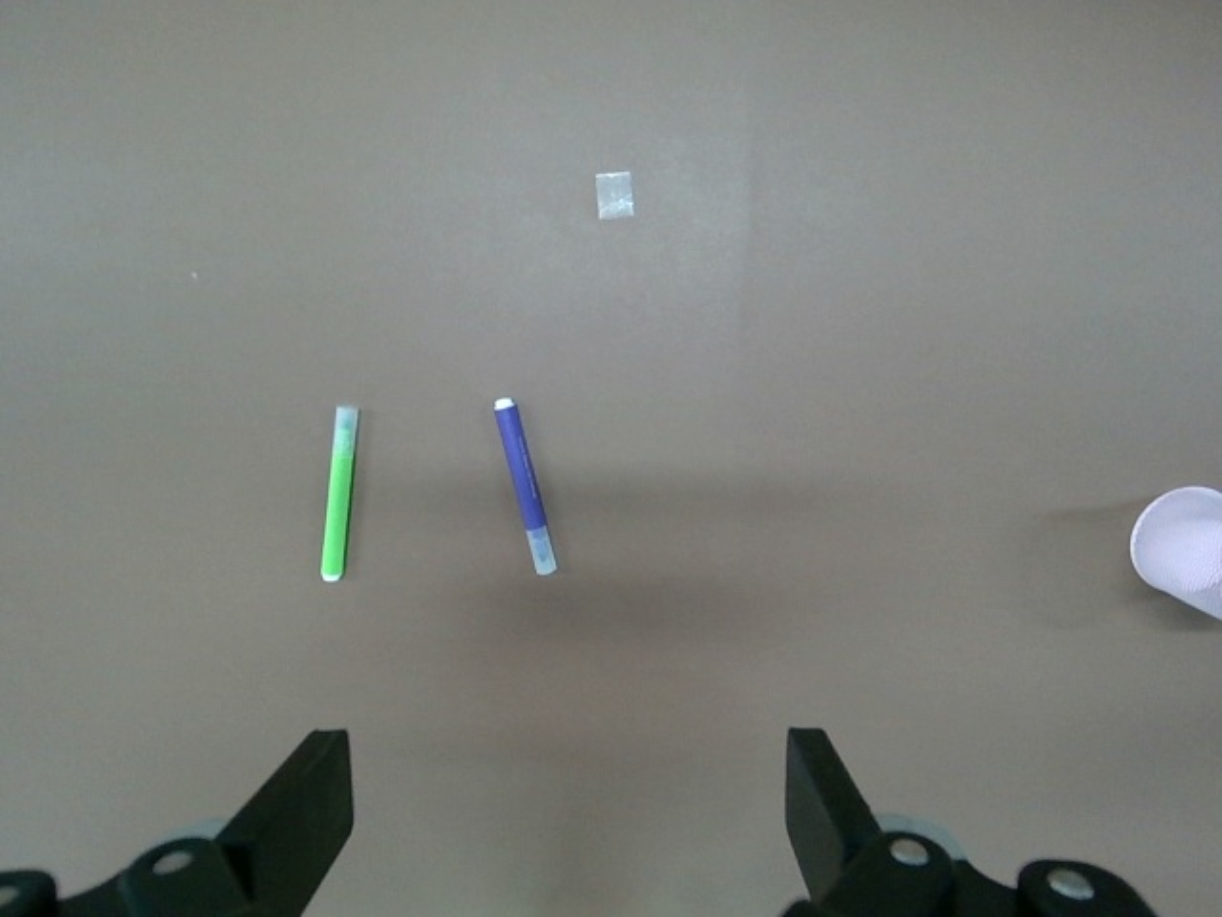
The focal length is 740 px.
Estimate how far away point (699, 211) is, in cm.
51.0
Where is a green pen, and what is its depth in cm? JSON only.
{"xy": [340, 491], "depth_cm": 54.5}
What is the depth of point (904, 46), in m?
0.49
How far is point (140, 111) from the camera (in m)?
0.51
